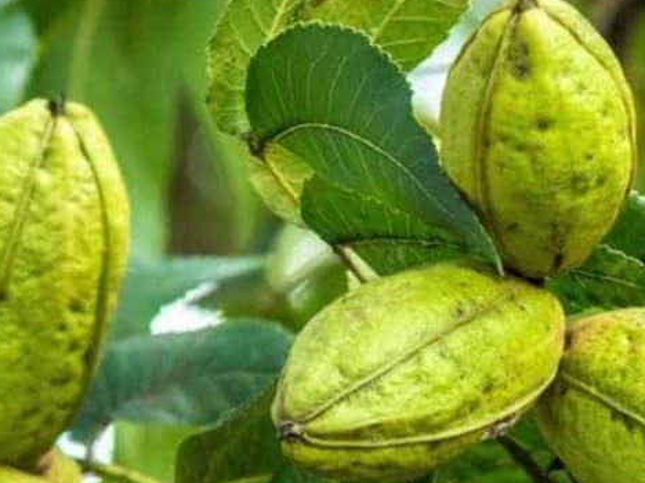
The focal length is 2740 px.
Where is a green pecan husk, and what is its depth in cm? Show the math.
Position in the image: (415, 371)
Opposite edges: (279, 432), (561, 308)
Size in pixels = √((561 - 279)² + (432 - 308)²) = 308 px
Physical size ≈ 3.9 cm
Depth = focal length · physical size / size in pixels = 2740 · 3.9 / 308 = 34.7 cm
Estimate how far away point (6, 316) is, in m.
0.40
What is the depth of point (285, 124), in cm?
37.9
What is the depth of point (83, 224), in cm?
40.2
